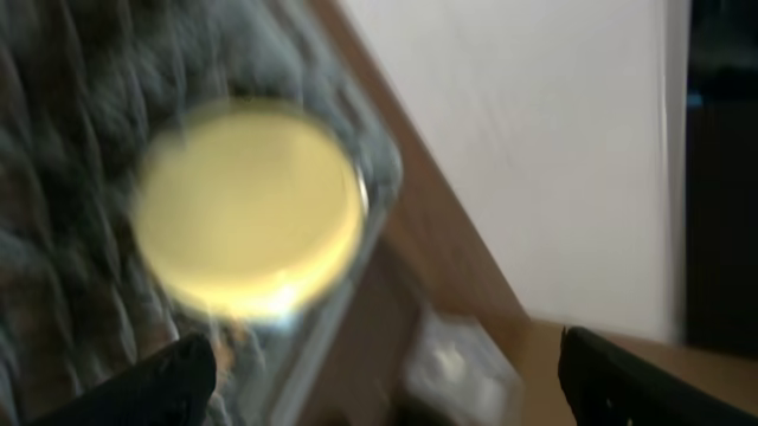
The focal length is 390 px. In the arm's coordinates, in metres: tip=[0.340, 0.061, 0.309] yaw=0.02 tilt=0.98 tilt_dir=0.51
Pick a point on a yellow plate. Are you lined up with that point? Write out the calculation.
Yellow plate: pixel (249, 218)
Spot straight below the gripper: (46, 242)
Offset right in the picture ≈ 0.100 m
Offset up in the picture ≈ 0.019 m
Picture right, in the arm's axes = (cos(yaw), sin(yaw)) = (cos(0.02), sin(0.02)) = (1.000, 0.020)
Picture up, in the arm's axes = (-sin(yaw), cos(yaw)) = (-0.020, 1.000)
Move = offset right × picture right + offset up × picture up = 0.100 × (1.000, 0.020) + 0.019 × (-0.020, 1.000) = (0.100, 0.021) m
New position = tip + move = (0.340, 0.061) + (0.100, 0.021) = (0.440, 0.082) m
Length of the move = √(0.100² + 0.021²) = 0.102 m
Lined up (within 0.02 m)? 0.102 ≥ 0.02, so no
